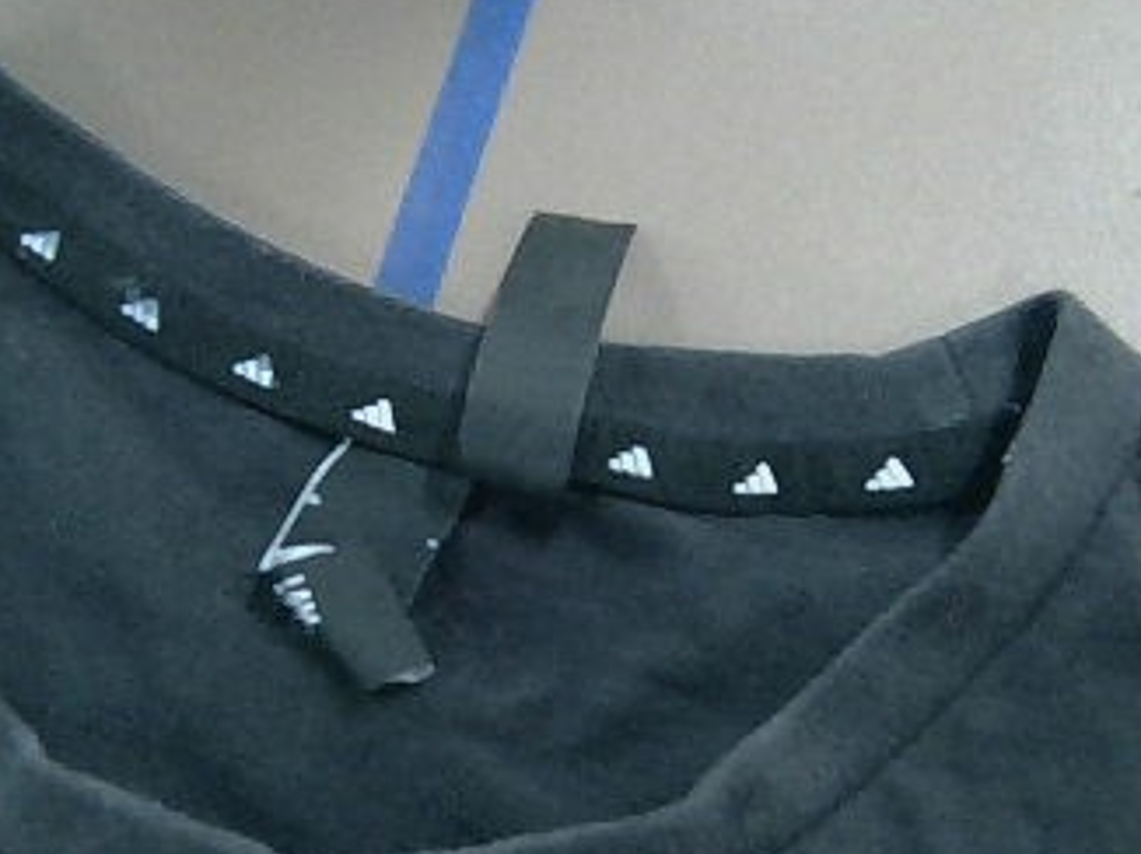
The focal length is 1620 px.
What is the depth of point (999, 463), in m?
0.235
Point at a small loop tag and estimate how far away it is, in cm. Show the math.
Position in the image: (533, 351)
Endpoints: (484, 334), (592, 362)
Size in the image = sqrt((592 - 484)^2 + (362 - 334)^2) = 112 px
Physical size ≈ 1.6 cm
Depth = focal length * physical size / size in the image = 1620 * 1.6 / 112 = 23.1 cm
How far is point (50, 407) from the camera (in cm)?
24.2
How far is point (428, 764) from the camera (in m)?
0.223
